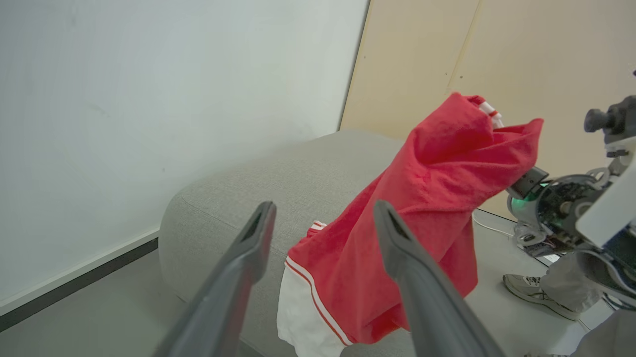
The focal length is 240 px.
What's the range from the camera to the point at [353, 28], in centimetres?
138.8 centimetres
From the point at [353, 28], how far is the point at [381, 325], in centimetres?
158.0 centimetres
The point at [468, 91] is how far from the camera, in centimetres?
133.6 centimetres
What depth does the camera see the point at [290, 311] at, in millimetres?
367 millimetres
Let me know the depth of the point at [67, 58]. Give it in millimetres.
413 millimetres
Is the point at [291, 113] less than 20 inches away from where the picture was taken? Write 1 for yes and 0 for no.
0
